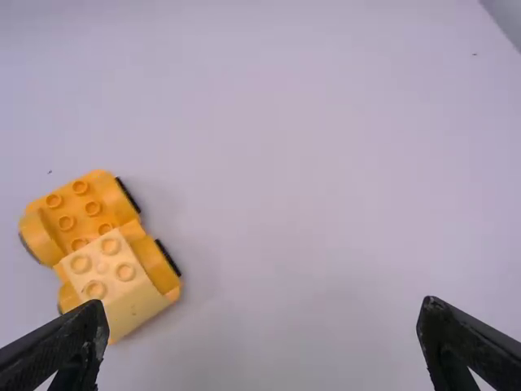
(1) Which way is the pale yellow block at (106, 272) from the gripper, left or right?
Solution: left
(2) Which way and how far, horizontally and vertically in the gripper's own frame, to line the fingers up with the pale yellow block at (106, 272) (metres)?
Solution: left 0.079 m and down 0.029 m
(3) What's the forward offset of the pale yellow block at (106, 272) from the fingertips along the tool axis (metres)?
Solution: 0.056 m
